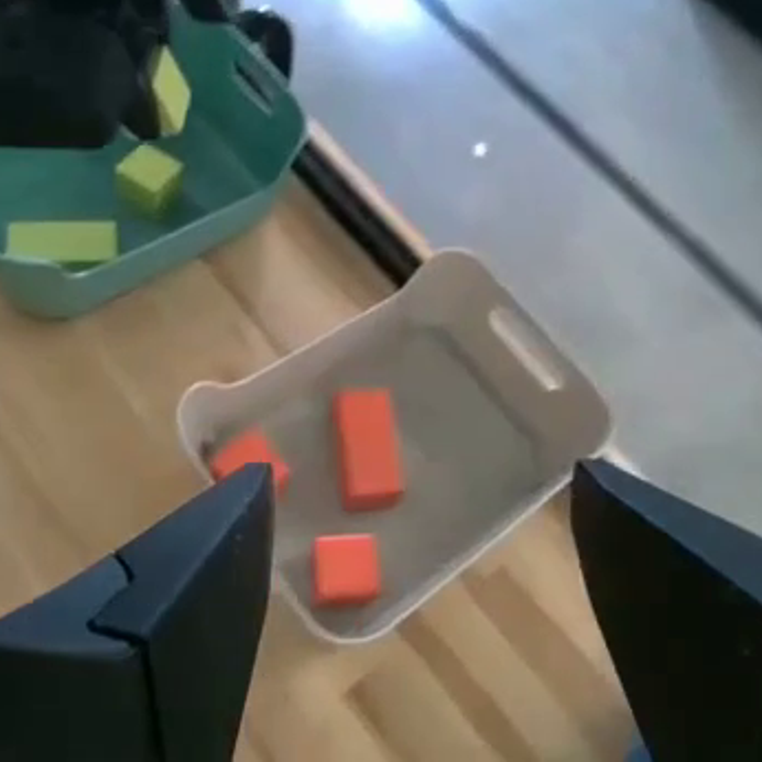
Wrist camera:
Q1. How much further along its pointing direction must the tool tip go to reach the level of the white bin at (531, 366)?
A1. ~11.3 inches

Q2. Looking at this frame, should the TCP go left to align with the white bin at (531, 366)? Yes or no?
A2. no

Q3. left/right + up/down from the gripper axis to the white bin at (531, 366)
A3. right: 3.3 inches; down: 3.4 inches

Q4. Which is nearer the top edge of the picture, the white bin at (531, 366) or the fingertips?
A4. the white bin at (531, 366)

